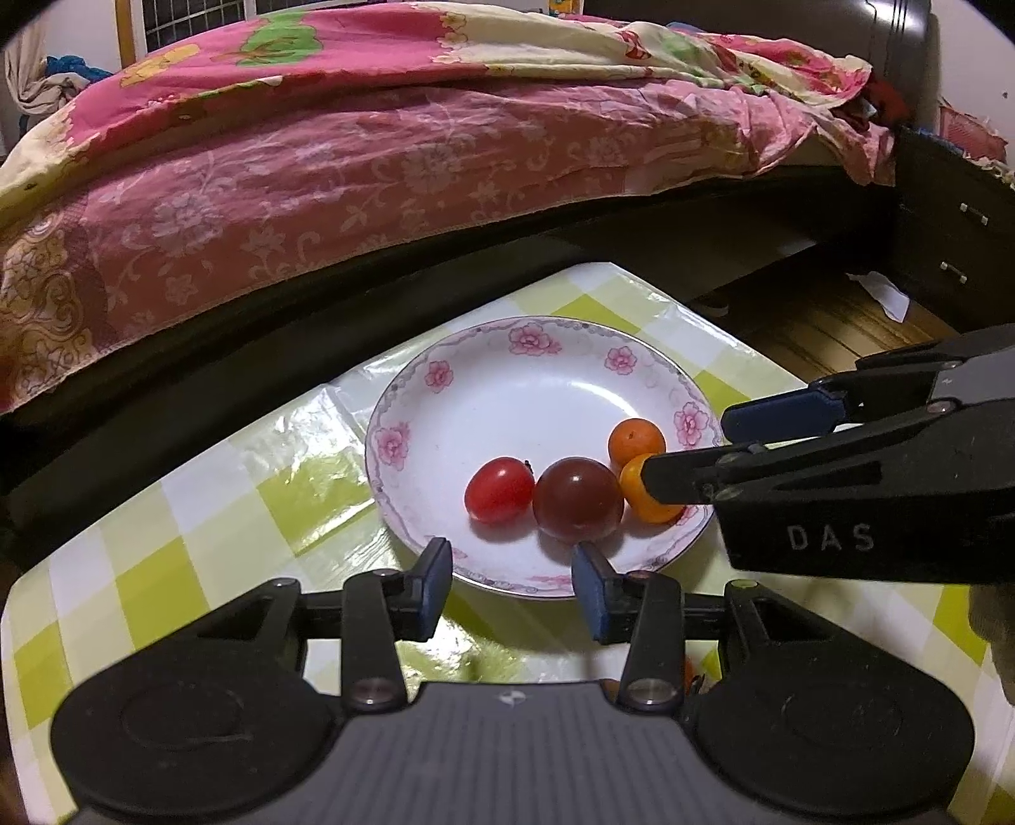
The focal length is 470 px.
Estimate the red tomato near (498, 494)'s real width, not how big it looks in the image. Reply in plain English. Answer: 36 millimetres, roughly.
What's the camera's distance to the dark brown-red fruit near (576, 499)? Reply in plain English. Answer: It's 202 millimetres away.
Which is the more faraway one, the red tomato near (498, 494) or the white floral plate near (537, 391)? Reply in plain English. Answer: It's the white floral plate.
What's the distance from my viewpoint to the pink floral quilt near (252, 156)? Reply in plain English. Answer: Maybe 216 millimetres.
